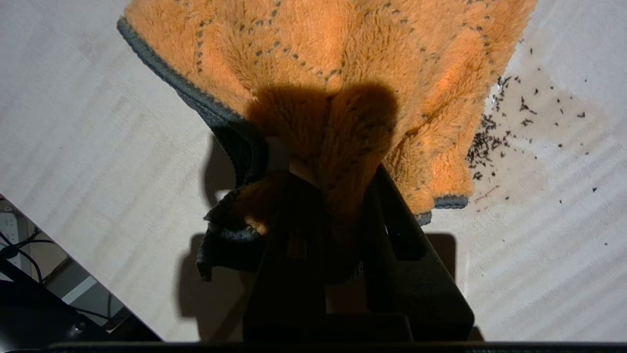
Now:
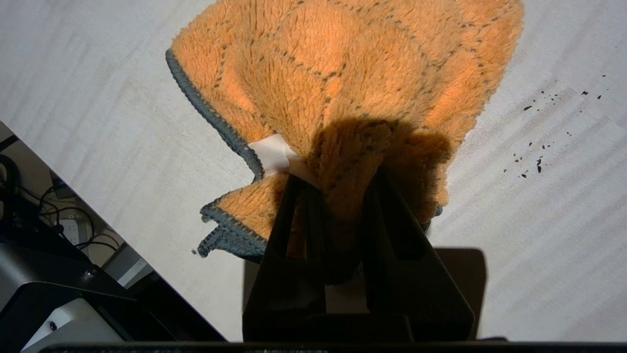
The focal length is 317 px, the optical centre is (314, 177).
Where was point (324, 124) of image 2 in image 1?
moved
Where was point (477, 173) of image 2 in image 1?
[600, 317]
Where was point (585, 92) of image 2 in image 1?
out of view
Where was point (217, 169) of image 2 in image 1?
hidden
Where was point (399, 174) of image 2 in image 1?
moved
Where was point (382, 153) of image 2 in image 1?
on the gripper
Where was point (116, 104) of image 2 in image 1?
[147, 217]
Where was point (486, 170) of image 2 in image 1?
[610, 314]
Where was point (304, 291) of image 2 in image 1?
on the gripper
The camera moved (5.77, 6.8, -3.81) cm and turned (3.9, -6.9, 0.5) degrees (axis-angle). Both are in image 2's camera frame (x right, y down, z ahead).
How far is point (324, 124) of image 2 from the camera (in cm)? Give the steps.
Same point in image 1: it moved, so can't triangulate
Depth ~ 10.5 cm
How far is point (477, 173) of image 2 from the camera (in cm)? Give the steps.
Same point in image 1: (600, 317)
Lens distortion: small
With the camera's turn undone = (600, 317) rotated by (-3.9, 6.9, -0.5) degrees = (693, 362)
Disparity in x = 693 - 477 = 216 px
Pixels from centre = 693 - 314 = 379 px
Depth = (focal length * move right - pixels from centre * move ahead) / disparity = (317 * 5.77 - 379 * (-3.81)) / 216 = (1829.09 - (-1443.99)) / 216 = 3273.08 / 216 = 15.2 cm
